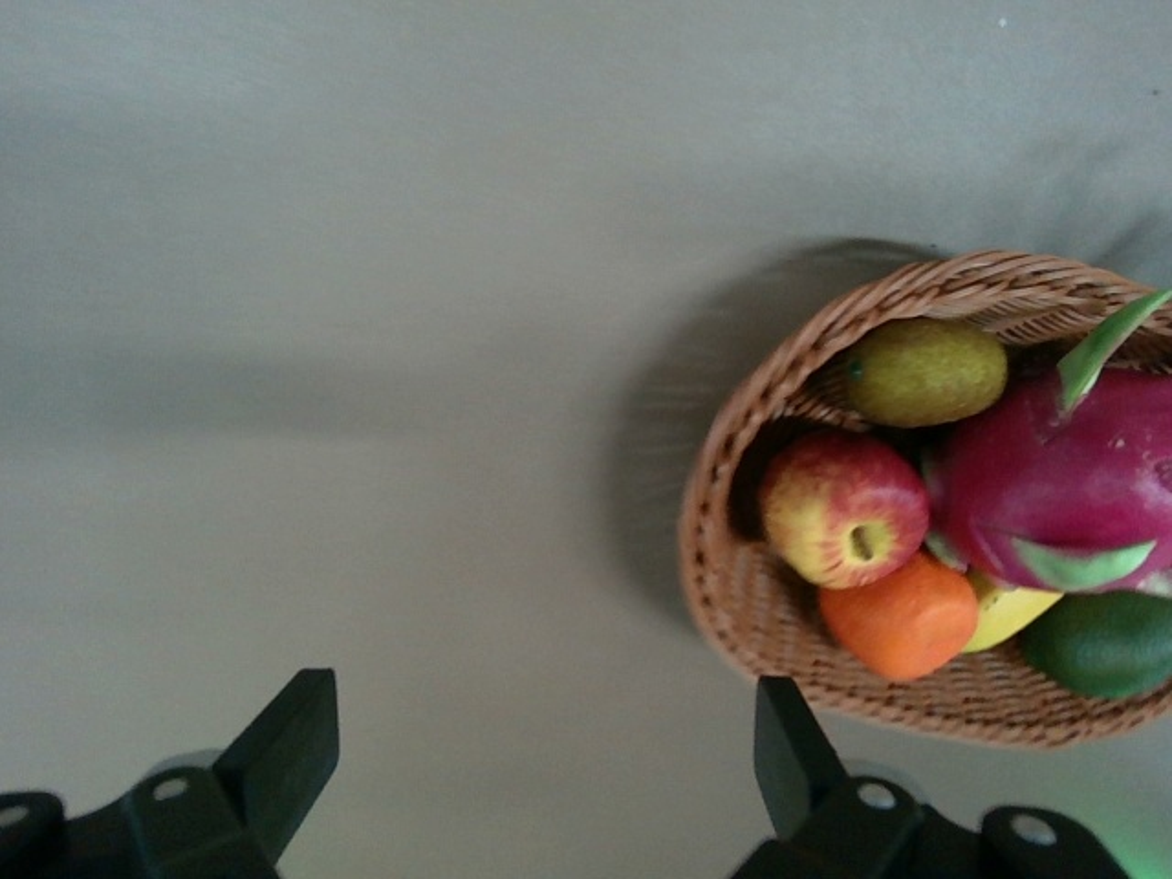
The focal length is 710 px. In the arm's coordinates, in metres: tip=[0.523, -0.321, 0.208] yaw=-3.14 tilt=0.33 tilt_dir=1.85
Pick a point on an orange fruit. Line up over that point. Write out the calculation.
Orange fruit: pixel (909, 621)
Spot straight below the gripper: (531, 411)
Gap right in the picture ≈ 0.172 m
Gap up in the picture ≈ -0.087 m
Picture right, in the arm's axes = (cos(yaw), sin(yaw)) = (cos(-3.14), sin(-3.14)) = (-1.000, -0.002)
Picture up, in the arm's axes = (-sin(yaw), cos(yaw)) = (0.002, -1.000)
Move = gap right × picture right + gap up × picture up = 0.172 × (-1.000, -0.002) + (-0.087) × (0.002, -1.000) = (-0.172, 0.087) m
New position = tip + move = (0.523, -0.321) + (-0.172, 0.087) = (0.351, -0.234) m
Length of the move = √((-0.172)² + 0.087²) = 0.193 m
Lined up before the move (within 0.02 m)? 0.193 ≥ 0.02, so no
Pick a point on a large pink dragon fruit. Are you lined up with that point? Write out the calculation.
Large pink dragon fruit: pixel (1052, 484)
Spot straight below the gripper: (531, 411)
Gap right in the picture ≈ 0.204 m
Gap up in the picture ≈ -0.004 m
Picture right, in the arm's axes = (cos(yaw), sin(yaw)) = (cos(-3.14), sin(-3.14)) = (-1.000, -0.002)
Picture up, in the arm's axes = (-sin(yaw), cos(yaw)) = (0.002, -1.000)
Move = gap right × picture right + gap up × picture up = 0.204 × (-1.000, -0.002) + (-0.004) × (0.002, -1.000) = (-0.204, 0.004) m
New position = tip + move = (0.523, -0.321) + (-0.204, 0.004) = (0.319, -0.317) m
Length of the move = √((-0.204)² + 0.004²) = 0.204 m
Lined up (within 0.02 m)? 0.204 ≥ 0.02, so no
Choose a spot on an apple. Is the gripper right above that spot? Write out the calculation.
Apple: pixel (845, 502)
Spot straight below the gripper: (531, 411)
Gap right in the picture ≈ 0.131 m
Gap up in the picture ≈ -0.020 m
Picture right, in the arm's axes = (cos(yaw), sin(yaw)) = (cos(-3.14), sin(-3.14)) = (-1.000, -0.002)
Picture up, in the arm's axes = (-sin(yaw), cos(yaw)) = (0.002, -1.000)
Move = gap right × picture right + gap up × picture up = 0.131 × (-1.000, -0.002) + (-0.020) × (0.002, -1.000) = (-0.131, 0.020) m
New position = tip + move = (0.523, -0.321) + (-0.131, 0.020) = (0.392, -0.301) m
Length of the move = √((-0.131)² + 0.020²) = 0.133 m
Lined up (within 0.02 m)? 0.133 ≥ 0.02, so no
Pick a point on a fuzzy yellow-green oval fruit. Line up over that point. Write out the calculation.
Fuzzy yellow-green oval fruit: pixel (922, 370)
Spot straight below the gripper: (531, 411)
Gap right in the picture ≈ 0.159 m
Gap up in the picture ≈ 0.035 m
Picture right, in the arm's axes = (cos(yaw), sin(yaw)) = (cos(-3.14), sin(-3.14)) = (-1.000, -0.002)
Picture up, in the arm's axes = (-sin(yaw), cos(yaw)) = (0.002, -1.000)
Move = gap right × picture right + gap up × picture up = 0.159 × (-1.000, -0.002) + 0.035 × (0.002, -1.000) = (-0.159, -0.035) m
New position = tip + move = (0.523, -0.321) + (-0.159, -0.035) = (0.364, -0.356) m
Length of the move = √((-0.159)² + (-0.035)²) = 0.163 m
Lined up before the move (within 0.02 m)? 0.163 ≥ 0.02, so no
